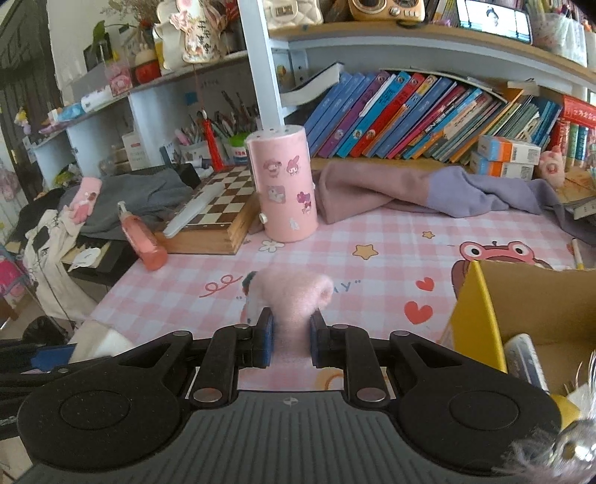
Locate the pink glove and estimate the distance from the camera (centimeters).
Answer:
(294,294), 12.5 centimeters

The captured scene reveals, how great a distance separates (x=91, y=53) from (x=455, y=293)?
4.344 ft

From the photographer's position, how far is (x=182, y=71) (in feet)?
1.66

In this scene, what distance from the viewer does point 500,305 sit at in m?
0.18

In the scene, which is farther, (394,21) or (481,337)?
(394,21)

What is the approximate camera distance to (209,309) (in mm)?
329

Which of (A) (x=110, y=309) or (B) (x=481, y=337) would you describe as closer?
(B) (x=481, y=337)

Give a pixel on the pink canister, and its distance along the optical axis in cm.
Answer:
(283, 186), 36.4 cm

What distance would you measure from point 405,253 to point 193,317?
29.1cm

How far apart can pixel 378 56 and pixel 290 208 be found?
478 mm

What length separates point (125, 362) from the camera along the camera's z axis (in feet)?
0.21

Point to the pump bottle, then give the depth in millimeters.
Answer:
(143, 238), 401 millimeters

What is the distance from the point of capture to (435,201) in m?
0.40

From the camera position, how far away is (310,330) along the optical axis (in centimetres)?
11.3

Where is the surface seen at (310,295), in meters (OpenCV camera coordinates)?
(0.010, 0.022, 0.125)

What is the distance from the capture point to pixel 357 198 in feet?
1.46

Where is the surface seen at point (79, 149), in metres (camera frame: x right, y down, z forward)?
(-0.764, -0.359, 0.757)

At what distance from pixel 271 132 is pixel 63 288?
0.60 meters

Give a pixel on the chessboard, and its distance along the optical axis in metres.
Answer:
(212,216), 0.426 metres

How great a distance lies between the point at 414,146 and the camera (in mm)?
507

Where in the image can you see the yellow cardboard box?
[481,298]

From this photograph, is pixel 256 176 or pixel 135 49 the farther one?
pixel 135 49
